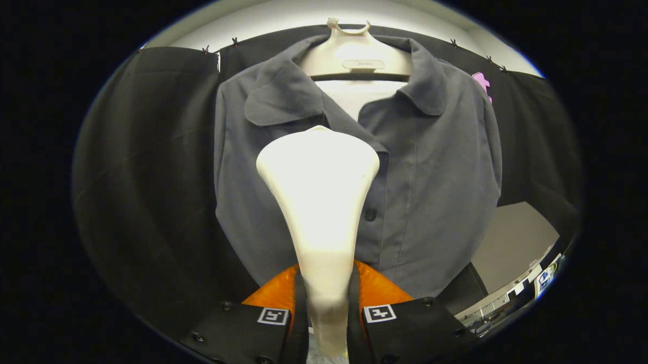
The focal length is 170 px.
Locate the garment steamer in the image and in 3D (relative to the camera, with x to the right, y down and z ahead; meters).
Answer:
(319, 206), at (-0.003, 0.018, 0.114)

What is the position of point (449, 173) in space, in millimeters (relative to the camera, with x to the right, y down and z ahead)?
(154, -13, 174)

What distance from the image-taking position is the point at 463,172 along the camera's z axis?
16.8 centimetres

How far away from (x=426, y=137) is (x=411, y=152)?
1.17 inches

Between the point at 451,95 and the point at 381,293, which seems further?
the point at 451,95

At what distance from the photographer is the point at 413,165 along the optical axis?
0.177 meters

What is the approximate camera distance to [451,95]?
150mm

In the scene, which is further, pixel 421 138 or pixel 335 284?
pixel 421 138

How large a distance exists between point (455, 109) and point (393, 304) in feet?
0.792

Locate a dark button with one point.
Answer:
(370, 214)

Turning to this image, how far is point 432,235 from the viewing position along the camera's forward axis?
0.604 ft

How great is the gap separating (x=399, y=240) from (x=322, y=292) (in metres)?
0.135

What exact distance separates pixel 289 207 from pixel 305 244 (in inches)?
1.23

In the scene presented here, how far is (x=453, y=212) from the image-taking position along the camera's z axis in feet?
0.580

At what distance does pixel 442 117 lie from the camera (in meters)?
0.160

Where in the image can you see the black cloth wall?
[149,179]

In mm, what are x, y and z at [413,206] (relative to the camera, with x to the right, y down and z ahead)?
(105, 32, 185)

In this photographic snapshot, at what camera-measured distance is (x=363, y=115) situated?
0.568ft

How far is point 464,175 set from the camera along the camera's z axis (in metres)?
0.168

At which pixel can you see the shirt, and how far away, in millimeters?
(419,168), 176 millimeters
